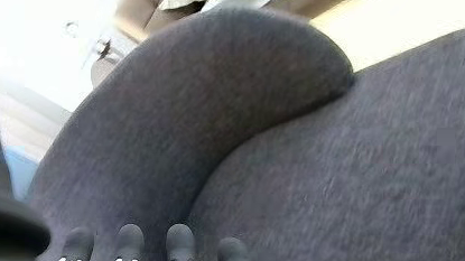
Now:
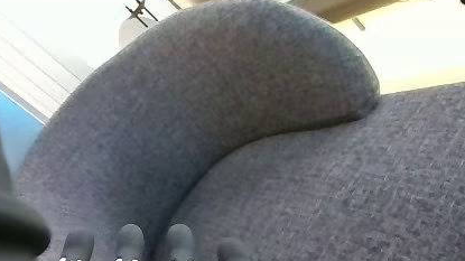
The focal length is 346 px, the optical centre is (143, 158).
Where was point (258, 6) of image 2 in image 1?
[227, 12]
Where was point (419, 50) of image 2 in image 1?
[371, 41]
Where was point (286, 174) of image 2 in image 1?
[288, 158]
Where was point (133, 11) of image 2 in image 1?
[101, 53]
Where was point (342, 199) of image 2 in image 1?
[350, 164]
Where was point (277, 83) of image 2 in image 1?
[259, 78]
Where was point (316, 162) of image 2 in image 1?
[314, 140]
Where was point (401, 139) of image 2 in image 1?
[388, 101]
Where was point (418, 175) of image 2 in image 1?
[414, 125]
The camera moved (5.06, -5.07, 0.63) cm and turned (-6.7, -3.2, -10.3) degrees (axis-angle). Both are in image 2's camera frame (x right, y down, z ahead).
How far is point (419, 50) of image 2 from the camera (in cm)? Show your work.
Match in image 1: (371, 41)
Lens distortion: too large to triangulate
Depth by eye: about 117.8 cm
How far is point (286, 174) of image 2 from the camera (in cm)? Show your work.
Match in image 1: (288, 158)
Lens distortion: small
Corrected for the turn = (288, 158) rotated by (6.7, 3.2, 10.3) degrees = (313, 146)
Disparity in y = 146 - 174 = -28 px
Pixels from centre = 146 - 158 = -12 px
Depth = (focal length * move down - pixels from centre * move ahead) / disparity = (346 * (-5.07) - (-12) * 0.63) / (-28) = (-1754.22 - (-7.56)) / (-28) = -1746.66 / (-28) = 62.4 cm
